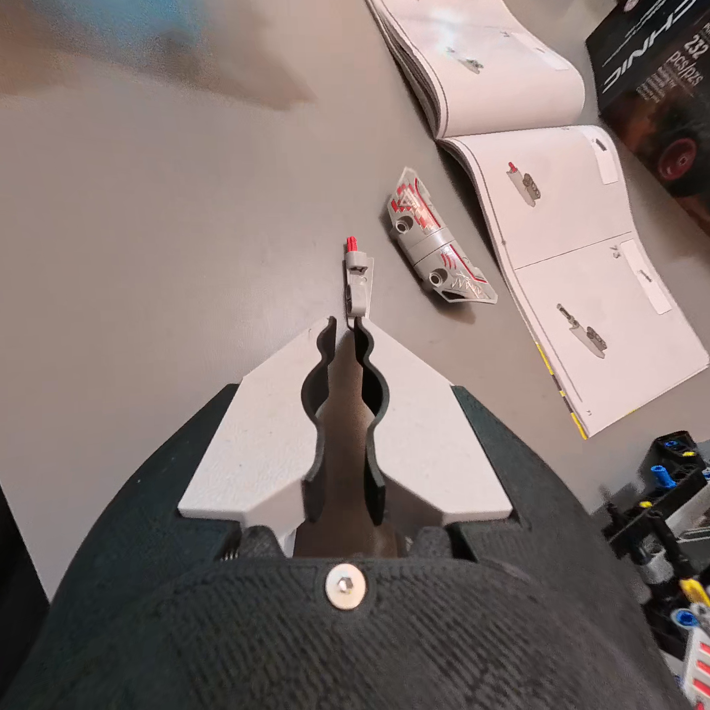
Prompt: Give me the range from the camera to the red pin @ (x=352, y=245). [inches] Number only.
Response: 6.5

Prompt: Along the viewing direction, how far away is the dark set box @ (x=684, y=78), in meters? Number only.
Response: 0.234

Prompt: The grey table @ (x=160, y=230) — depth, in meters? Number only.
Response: 0.144

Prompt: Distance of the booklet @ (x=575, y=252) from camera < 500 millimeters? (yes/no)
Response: yes

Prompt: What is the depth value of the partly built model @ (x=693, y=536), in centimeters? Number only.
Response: 14.9

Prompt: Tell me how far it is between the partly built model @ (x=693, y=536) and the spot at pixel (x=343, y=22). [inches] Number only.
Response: 13.1

